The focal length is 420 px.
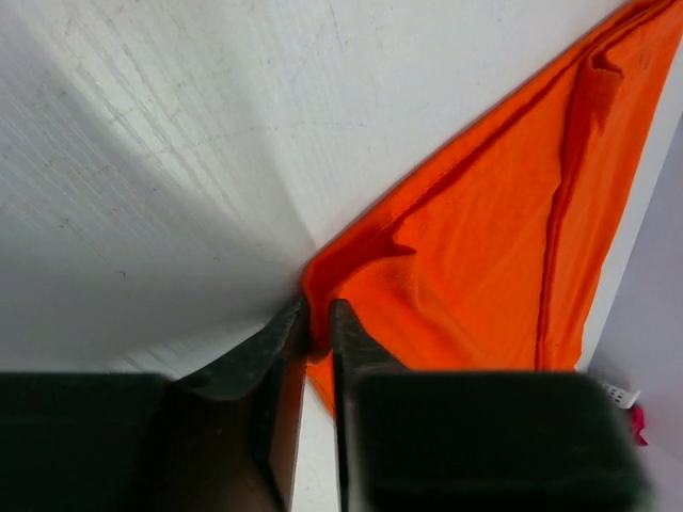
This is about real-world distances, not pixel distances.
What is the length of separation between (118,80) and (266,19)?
3.7cm

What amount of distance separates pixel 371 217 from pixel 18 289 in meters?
0.106

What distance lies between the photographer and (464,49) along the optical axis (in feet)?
0.492

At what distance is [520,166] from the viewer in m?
0.211

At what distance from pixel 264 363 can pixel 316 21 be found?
8.6cm

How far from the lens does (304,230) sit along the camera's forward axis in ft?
0.451

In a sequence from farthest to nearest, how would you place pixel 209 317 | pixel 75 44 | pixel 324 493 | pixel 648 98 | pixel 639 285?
pixel 639 285 → pixel 648 98 → pixel 324 493 → pixel 209 317 → pixel 75 44

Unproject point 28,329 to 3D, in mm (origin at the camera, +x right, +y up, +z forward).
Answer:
(-69, -16, 94)

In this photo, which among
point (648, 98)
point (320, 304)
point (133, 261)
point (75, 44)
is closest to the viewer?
point (75, 44)

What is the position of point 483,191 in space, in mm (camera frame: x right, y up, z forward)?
(71, 33, 199)

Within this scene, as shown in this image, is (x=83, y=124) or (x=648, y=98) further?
(x=648, y=98)

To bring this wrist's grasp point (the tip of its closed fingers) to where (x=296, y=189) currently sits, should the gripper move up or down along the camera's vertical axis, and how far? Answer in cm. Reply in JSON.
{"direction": "up", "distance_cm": 3.8}

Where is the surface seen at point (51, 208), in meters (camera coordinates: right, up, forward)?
(-0.058, 0.011, 0.086)

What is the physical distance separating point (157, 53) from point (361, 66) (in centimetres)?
6.0

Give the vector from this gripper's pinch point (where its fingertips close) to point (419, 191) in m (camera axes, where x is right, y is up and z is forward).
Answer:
(0.040, 0.044, 0.018)

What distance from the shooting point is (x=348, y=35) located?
0.115 metres

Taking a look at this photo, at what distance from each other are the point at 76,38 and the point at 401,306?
0.146 meters

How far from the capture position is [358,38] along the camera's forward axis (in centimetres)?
11.8

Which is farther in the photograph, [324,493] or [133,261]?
[324,493]

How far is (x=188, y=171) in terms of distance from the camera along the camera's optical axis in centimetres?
10.2

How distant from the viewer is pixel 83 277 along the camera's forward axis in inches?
3.81

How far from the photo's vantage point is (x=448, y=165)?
173 mm

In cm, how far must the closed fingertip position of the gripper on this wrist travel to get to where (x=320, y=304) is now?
0.2

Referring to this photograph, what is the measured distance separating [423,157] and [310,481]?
0.176 meters

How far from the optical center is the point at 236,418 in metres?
0.069

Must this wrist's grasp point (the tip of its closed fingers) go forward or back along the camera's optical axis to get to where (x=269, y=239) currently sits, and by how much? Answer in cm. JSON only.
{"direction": "back", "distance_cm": 2.0}

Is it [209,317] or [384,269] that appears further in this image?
[384,269]
